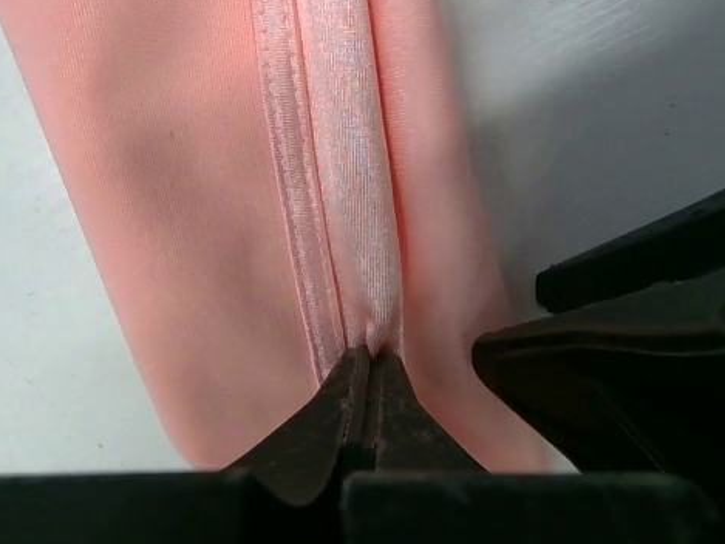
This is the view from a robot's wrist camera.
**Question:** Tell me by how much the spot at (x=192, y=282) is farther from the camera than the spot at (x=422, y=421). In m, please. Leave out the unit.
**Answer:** 0.053

